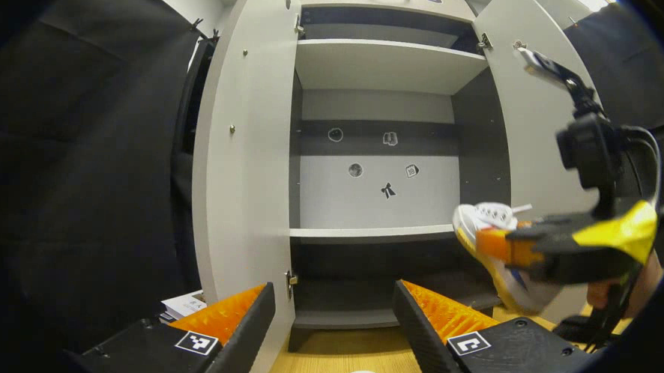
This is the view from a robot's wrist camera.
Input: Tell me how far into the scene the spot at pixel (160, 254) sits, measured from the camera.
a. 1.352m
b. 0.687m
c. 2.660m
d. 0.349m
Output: b.
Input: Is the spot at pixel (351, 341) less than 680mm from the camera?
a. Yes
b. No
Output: a.
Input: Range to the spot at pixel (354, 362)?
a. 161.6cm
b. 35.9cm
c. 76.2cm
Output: b.
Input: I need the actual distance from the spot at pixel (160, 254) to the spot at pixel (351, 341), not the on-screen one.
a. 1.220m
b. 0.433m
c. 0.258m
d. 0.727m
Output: d.
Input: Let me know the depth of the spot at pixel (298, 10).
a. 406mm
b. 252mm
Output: a.
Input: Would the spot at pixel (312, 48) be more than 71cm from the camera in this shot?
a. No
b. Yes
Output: a.
